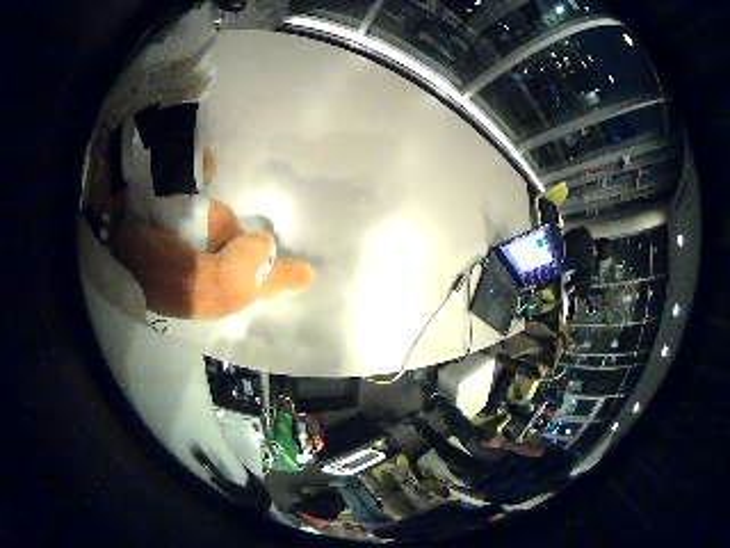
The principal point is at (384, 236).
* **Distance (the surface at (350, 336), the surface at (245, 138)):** 48.2 cm
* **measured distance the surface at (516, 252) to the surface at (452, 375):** 112.4 cm
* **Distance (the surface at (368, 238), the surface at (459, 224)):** 31.5 cm
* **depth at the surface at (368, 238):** 37.4 cm
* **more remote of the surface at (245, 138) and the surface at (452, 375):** the surface at (452, 375)
